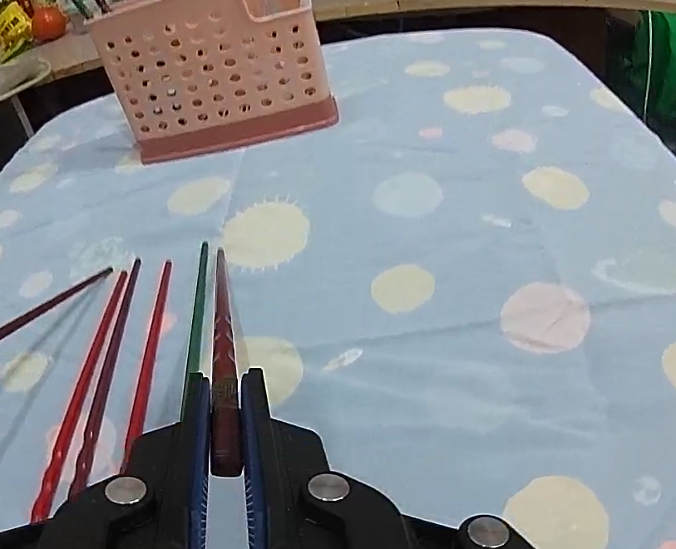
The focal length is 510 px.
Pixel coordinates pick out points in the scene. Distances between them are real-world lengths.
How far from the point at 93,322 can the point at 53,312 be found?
41 mm

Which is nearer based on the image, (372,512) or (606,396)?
(372,512)

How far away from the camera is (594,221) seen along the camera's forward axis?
0.296 meters

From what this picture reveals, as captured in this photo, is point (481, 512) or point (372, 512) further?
point (481, 512)

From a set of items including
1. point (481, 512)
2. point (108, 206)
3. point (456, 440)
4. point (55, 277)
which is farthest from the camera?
point (108, 206)

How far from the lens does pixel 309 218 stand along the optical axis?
33.9cm

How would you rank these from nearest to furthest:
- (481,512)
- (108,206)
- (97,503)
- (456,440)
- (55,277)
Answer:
(97,503)
(481,512)
(456,440)
(55,277)
(108,206)

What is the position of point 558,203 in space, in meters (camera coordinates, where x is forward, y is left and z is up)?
(0.312, -0.145, 0.044)

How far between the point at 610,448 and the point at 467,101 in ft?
1.069

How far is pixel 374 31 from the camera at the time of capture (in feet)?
2.226

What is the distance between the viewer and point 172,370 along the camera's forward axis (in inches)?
10.26

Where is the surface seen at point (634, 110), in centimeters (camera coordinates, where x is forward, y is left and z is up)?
(84.5, -59.1, 30.2)

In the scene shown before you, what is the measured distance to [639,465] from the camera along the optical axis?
0.604 ft

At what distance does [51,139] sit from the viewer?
551 mm

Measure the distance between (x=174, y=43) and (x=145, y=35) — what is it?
0.97 inches

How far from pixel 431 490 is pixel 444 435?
0.026 metres

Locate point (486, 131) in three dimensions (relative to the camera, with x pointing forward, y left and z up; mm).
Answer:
(388, -122, 110)

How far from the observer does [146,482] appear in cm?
7.5

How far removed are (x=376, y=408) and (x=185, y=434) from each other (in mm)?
151

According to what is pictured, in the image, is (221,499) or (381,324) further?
(381,324)

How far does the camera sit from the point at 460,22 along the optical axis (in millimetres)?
671

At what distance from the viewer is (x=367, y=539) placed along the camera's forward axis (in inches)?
2.52

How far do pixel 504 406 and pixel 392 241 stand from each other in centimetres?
12.7
